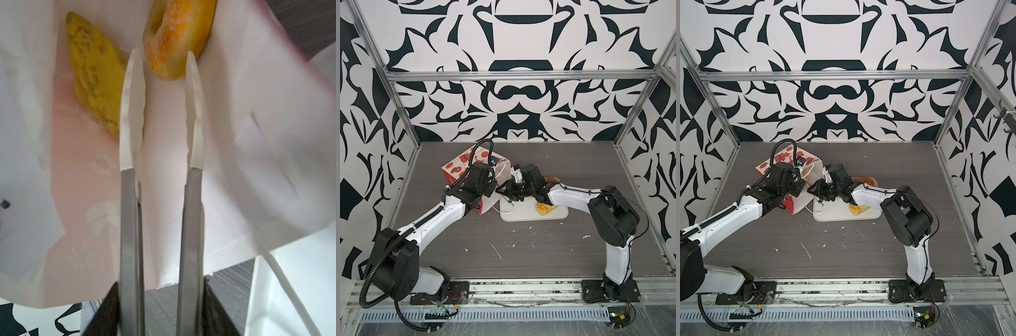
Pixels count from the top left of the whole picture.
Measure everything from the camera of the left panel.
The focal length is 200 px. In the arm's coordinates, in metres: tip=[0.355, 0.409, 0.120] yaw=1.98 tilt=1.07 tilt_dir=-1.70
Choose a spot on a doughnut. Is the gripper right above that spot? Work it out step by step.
Doughnut: at (177, 37)
Where the gripper would land: (259, 254)
Gap right in the picture ≈ -0.025 m
Gap up in the picture ≈ 0.138 m
Picture right, in the arm's axes = (cos(yaw), sin(yaw)) = (cos(1.98), sin(1.98)) = (-0.398, 0.917)
Picture up, in the arm's axes = (-sin(yaw), cos(yaw)) = (-0.917, -0.398)
Move = gap right × picture right + gap up × picture up = -0.025 × (-0.398, 0.917) + 0.138 × (-0.917, -0.398) = (-0.117, -0.078) m
New position = tip + move = (0.355, 0.409) + (-0.117, -0.078) = (0.238, 0.331) m
Length of the move = √((-0.117)² + (-0.078)²) = 0.141 m
Lined up (within 0.02 m)? 0.141 ≥ 0.02, so no
